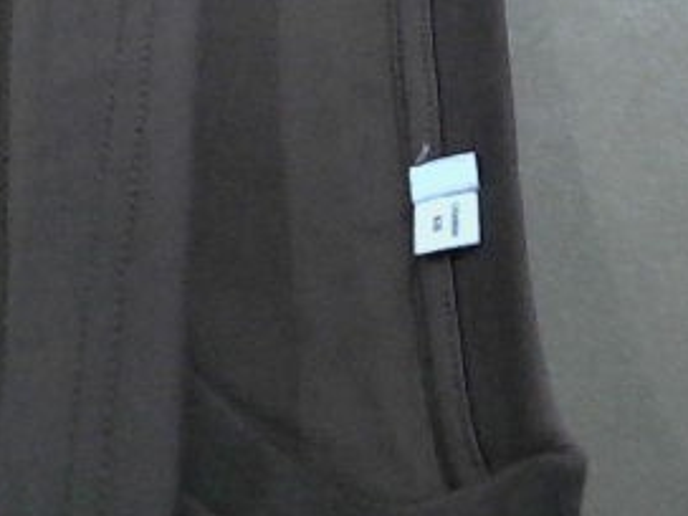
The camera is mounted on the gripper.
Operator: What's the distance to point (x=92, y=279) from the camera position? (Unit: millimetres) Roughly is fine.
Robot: 210
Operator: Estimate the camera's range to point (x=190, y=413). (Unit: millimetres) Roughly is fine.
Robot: 207
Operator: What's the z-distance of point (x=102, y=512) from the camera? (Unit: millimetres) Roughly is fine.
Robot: 193
